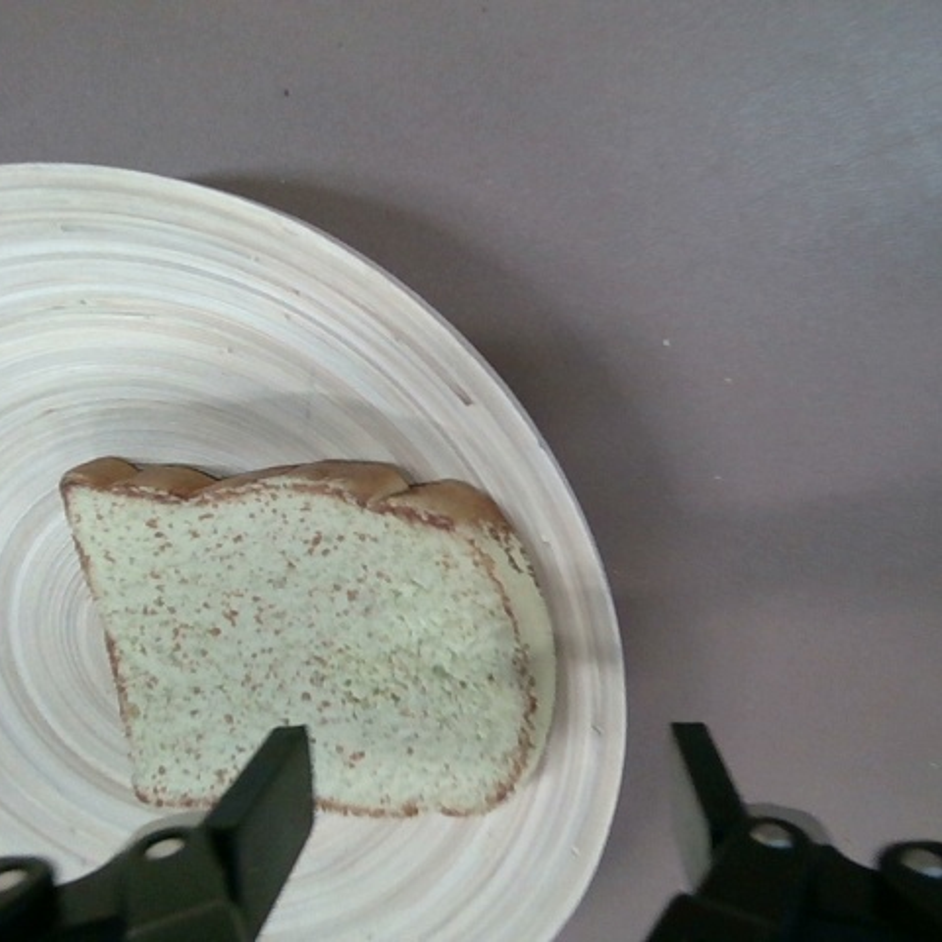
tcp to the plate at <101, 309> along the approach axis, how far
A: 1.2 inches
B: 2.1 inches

B

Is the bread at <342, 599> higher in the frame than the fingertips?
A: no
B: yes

B

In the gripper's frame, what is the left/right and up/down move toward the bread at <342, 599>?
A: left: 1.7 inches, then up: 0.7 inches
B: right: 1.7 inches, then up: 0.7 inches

A

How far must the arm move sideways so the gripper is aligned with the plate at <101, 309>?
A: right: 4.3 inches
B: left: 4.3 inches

B

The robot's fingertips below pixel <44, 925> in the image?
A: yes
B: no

B

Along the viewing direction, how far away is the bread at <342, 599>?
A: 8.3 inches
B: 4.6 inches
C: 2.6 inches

A

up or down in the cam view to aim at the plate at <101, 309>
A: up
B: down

A

